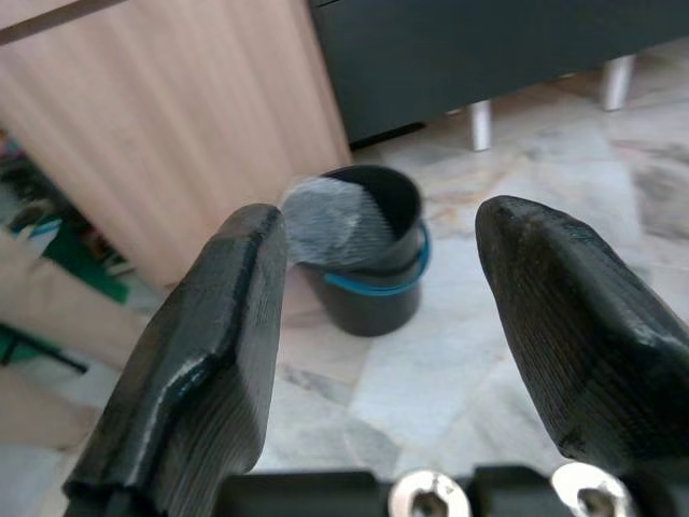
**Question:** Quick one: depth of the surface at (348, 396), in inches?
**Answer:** The camera is 34.0 inches from the surface at (348, 396).

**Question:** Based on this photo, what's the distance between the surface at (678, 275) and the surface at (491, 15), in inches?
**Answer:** 25.3 inches

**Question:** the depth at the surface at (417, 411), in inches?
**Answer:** Roughly 32.0 inches from the viewpoint.

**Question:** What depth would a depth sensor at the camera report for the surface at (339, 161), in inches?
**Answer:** Its depth is about 36.7 inches.

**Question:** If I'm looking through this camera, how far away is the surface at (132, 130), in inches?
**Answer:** Maybe 32.0 inches.

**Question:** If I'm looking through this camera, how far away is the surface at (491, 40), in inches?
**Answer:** 36.7 inches from the camera.

